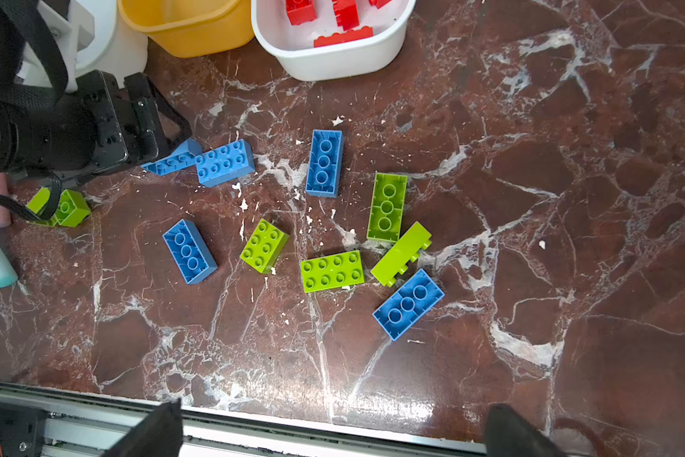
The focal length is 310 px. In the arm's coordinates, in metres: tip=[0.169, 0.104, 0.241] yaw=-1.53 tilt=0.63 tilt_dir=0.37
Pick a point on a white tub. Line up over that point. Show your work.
White tub: at (360, 57)
Where the gripper would land: (377, 321)
Error right in the picture ~ -0.009 m
Error up in the picture ~ 0.248 m
Picture right, in the arm's axes = (cos(yaw), sin(yaw)) = (cos(-1.53), sin(-1.53)) = (0.041, -0.999)
Picture up, in the arm's axes = (-sin(yaw), cos(yaw)) = (0.999, 0.041)
Move = error right * picture right + error up * picture up = -0.009 * (0.041, -0.999) + 0.248 * (0.999, 0.041) = (0.247, 0.019) m
Goal = tip + move = (0.169, 0.104) + (0.247, 0.019) = (0.416, 0.123) m
Length of the move = sqrt(0.247**2 + 0.019**2) = 0.248 m
Already lined up (within 0.02 m)? 0.248 >= 0.02, so no
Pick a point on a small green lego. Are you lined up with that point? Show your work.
Small green lego: at (329, 272)
Where the gripper would land: (377, 321)
Error right in the picture ~ -0.046 m
Error up in the picture ~ 0.048 m
Picture right, in the arm's axes = (cos(yaw), sin(yaw)) = (cos(-1.53), sin(-1.53)) = (0.041, -0.999)
Picture up, in the arm's axes = (-sin(yaw), cos(yaw)) = (0.999, 0.041)
Move = error right * picture right + error up * picture up = -0.046 * (0.041, -0.999) + 0.048 * (0.999, 0.041) = (0.046, 0.048) m
Goal = tip + move = (0.169, 0.104) + (0.046, 0.048) = (0.215, 0.152) m
Length of the move = sqrt(0.046**2 + 0.048**2) = 0.066 m
Lined up (within 0.02 m)? 0.066 >= 0.02, so no
